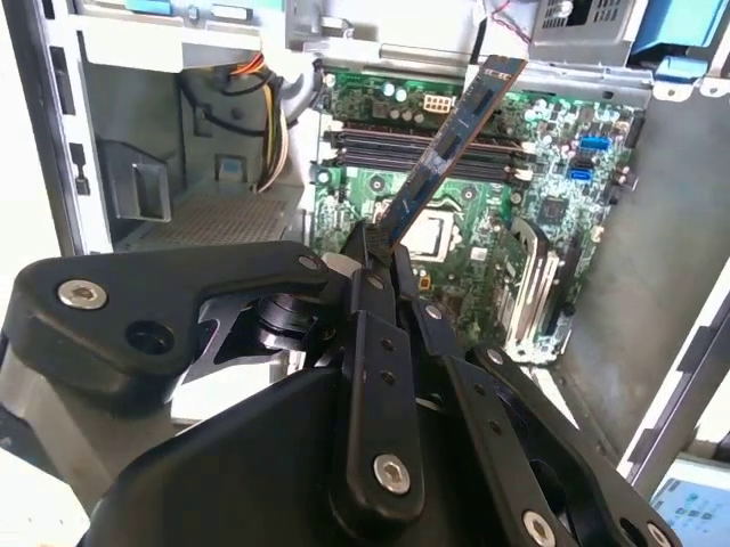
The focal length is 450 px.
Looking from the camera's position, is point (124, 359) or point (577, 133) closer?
point (124, 359)

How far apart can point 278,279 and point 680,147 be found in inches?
12.50

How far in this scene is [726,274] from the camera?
0.230 meters

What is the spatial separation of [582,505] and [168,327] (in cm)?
7.9

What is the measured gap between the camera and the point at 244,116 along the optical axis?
351 millimetres

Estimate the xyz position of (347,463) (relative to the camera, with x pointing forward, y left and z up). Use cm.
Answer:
(6.1, 0.2, -2.6)

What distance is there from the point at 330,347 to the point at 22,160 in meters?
0.181

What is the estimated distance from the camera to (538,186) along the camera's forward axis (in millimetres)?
363

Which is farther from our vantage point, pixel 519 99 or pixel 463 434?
pixel 519 99

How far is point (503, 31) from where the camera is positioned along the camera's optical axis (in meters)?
0.327

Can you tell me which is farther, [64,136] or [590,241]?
[590,241]

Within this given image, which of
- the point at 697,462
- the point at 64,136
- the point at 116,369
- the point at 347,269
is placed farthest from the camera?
the point at 697,462

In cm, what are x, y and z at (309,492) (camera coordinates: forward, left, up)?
(6.2, 0.7, -3.1)

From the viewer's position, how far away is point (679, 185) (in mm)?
298

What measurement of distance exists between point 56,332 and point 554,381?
1.452ft

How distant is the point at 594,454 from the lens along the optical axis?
3.60 inches

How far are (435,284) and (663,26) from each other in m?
0.253

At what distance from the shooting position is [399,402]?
0.077 meters

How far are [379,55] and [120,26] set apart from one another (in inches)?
7.53

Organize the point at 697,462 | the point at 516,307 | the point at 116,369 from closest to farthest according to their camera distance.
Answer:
the point at 116,369
the point at 516,307
the point at 697,462

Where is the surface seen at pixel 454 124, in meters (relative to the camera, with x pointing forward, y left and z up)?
(0.146, -0.030, 0.048)

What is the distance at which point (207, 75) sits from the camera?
0.338 m

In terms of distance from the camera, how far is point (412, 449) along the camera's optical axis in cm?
6.8
